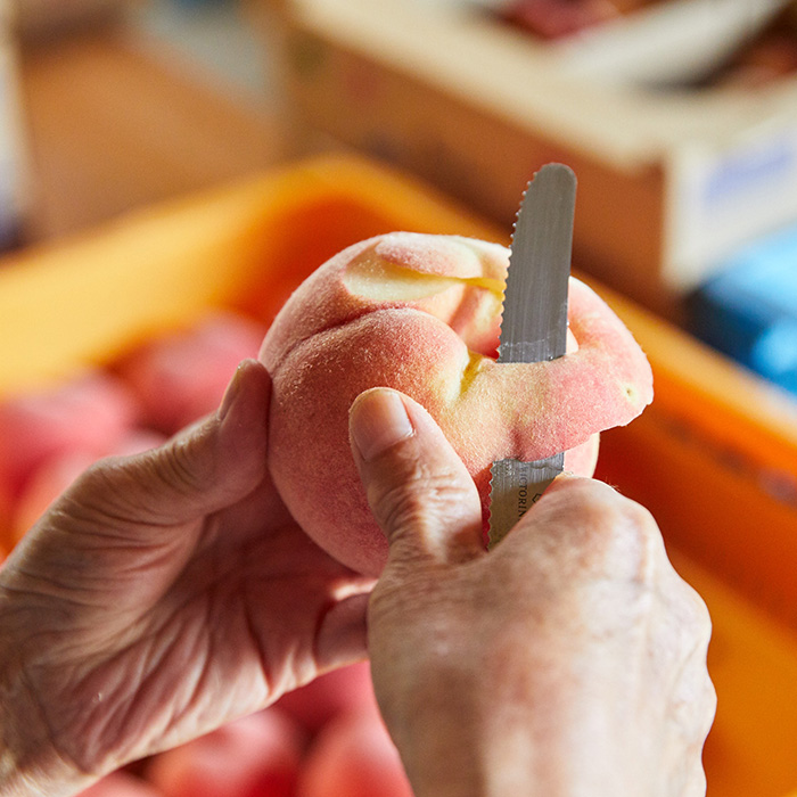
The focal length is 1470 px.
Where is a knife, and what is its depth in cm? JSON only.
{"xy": [534, 323], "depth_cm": 34.3}
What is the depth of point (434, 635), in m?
0.328
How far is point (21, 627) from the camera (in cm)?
43.7
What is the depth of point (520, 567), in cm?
32.8
